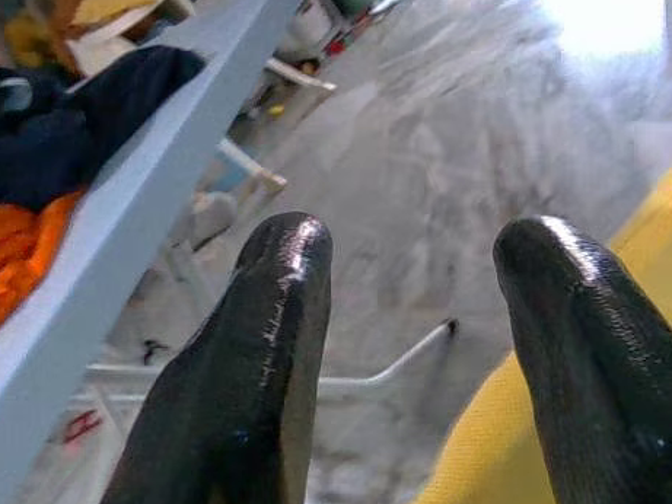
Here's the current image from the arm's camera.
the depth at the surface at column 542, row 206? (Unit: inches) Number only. 47.5
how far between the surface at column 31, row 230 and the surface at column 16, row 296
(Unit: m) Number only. 0.075
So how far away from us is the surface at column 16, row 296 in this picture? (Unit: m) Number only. 0.443
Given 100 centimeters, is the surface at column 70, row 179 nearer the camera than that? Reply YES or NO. YES
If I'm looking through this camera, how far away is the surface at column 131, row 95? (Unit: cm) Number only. 59.9
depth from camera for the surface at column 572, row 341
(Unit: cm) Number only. 7.0
